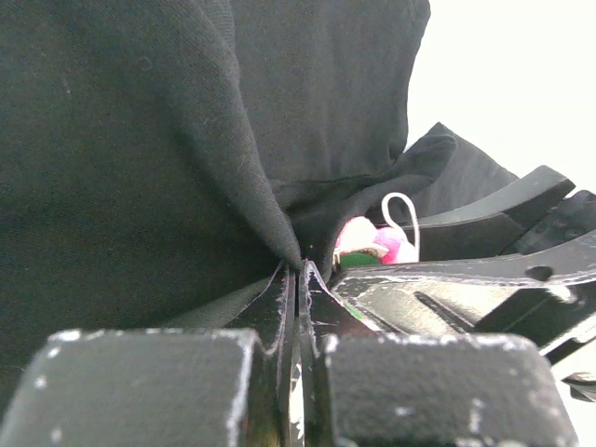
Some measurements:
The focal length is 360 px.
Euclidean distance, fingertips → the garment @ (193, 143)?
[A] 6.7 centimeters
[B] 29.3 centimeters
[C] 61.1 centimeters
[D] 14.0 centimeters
[A]

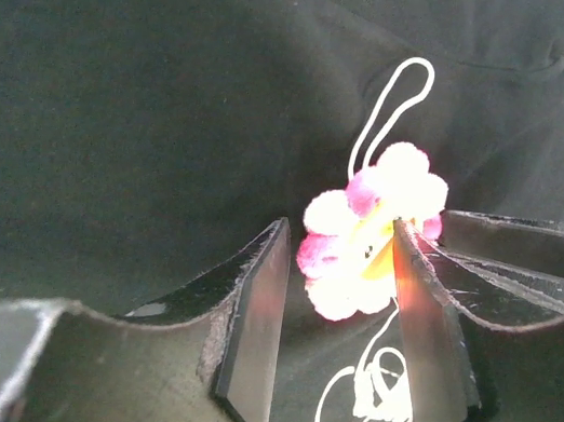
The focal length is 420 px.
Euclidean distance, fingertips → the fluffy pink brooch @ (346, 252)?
1.0 centimeters

